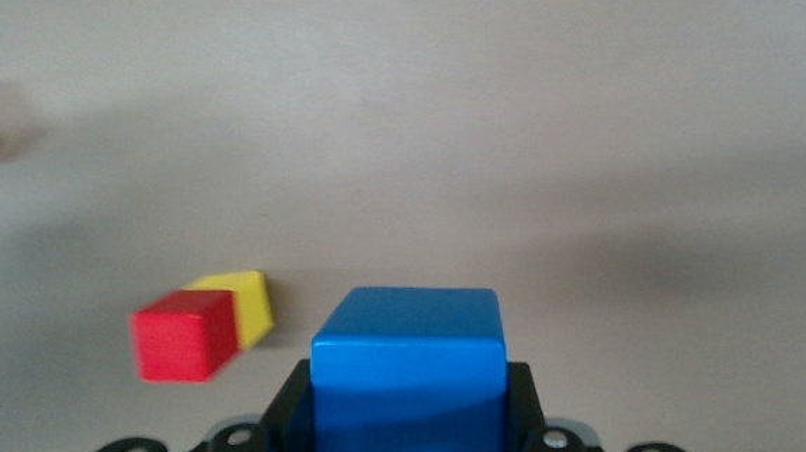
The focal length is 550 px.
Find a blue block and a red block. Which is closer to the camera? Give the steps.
Blue block: at (407, 360), depth ≈ 13.8 cm
Red block: at (186, 333), depth ≈ 34.4 cm
Depths: 13.8 < 34.4
Closer to the camera: blue block
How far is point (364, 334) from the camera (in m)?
0.140
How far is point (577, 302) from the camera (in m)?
0.428
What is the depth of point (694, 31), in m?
0.388
